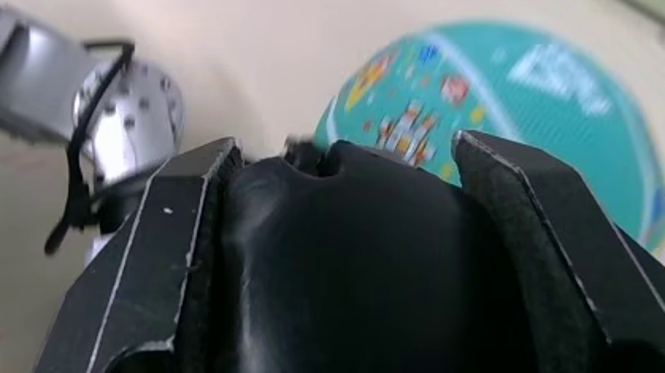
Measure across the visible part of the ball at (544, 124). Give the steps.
Real size ~ 13.8 cm
Edges: (361, 66), (658, 161)
Size in the image = sqrt((658 - 361)**2 + (161 - 66)**2) = 312 px
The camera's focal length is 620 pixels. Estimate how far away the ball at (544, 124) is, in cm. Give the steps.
Depth = focal length * real size / size in the image = 620 * 13.8 / 312 = 27.4 cm
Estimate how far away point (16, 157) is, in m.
0.407
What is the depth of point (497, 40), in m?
0.286
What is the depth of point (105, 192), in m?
0.304
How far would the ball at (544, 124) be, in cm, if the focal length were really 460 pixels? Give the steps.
Depth = focal length * real size / size in the image = 460 * 13.8 / 312 = 20.3 cm
